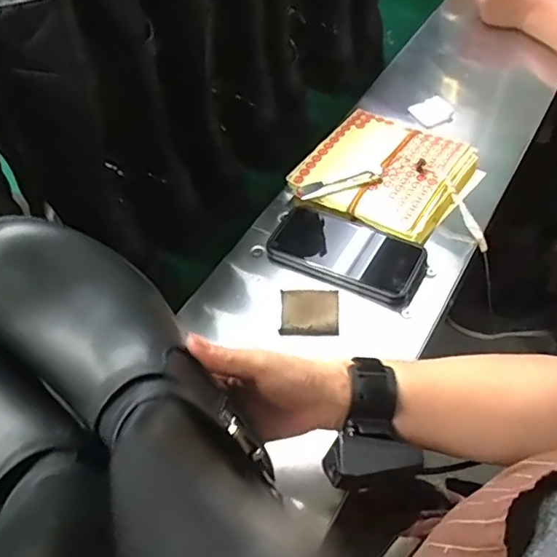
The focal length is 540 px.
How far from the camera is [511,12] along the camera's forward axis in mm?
816

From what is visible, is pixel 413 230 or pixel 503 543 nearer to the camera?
pixel 503 543

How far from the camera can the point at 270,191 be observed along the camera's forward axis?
2.406ft

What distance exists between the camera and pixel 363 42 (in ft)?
2.607

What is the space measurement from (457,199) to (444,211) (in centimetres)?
2.0

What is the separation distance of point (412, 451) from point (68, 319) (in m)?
0.253

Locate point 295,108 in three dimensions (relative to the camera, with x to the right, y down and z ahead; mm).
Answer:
(24, -229, 731)

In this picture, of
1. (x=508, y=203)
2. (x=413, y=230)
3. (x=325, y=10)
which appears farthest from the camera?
(x=508, y=203)

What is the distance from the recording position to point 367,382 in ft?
1.276

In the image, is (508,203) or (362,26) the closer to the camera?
(362,26)

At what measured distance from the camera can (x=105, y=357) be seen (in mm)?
310

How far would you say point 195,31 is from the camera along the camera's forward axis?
48.5cm

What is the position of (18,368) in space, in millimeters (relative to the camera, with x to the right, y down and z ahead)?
(-151, 53, 325)

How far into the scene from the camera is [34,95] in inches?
17.56

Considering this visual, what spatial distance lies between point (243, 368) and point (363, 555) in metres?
0.281

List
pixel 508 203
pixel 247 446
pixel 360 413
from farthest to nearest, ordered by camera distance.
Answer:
pixel 508 203, pixel 360 413, pixel 247 446

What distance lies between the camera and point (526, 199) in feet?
3.556

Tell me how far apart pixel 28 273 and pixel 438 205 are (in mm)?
436

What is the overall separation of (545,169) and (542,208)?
0.160 meters

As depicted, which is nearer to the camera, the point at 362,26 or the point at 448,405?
the point at 448,405

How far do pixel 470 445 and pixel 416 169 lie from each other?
34.3cm

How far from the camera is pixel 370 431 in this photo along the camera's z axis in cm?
38.6

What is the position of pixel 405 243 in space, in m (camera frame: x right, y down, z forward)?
(0.141, -0.038, 0.583)
